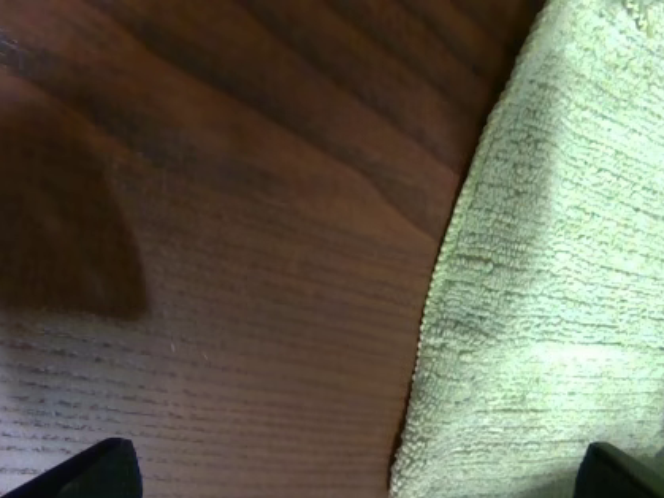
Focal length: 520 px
Is the cloth at (639, 303) found on the right side of the jaws from the camera's view? Return a boolean.
Answer: True
How far ahead of the fingertips is the cloth at (639, 303), measured along the gripper's pointing direction?
Answer: 109 mm.
